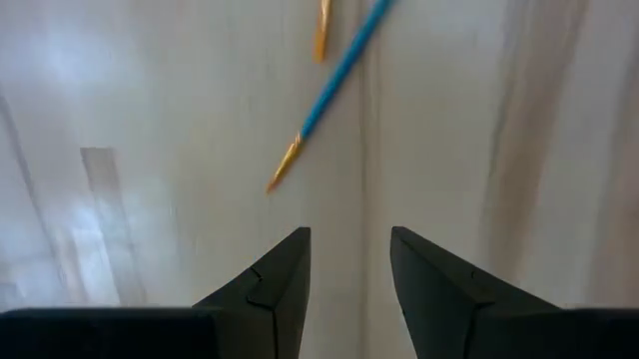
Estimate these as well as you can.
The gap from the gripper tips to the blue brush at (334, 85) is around 7.2 cm.
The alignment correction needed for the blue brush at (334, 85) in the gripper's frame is 0.5 cm to the left and 4.7 cm up.
